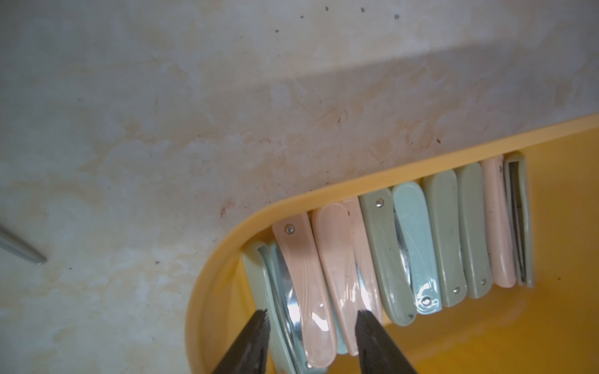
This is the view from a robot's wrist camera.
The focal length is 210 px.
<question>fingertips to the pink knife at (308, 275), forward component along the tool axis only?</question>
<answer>2.2 centimeters more.</answer>
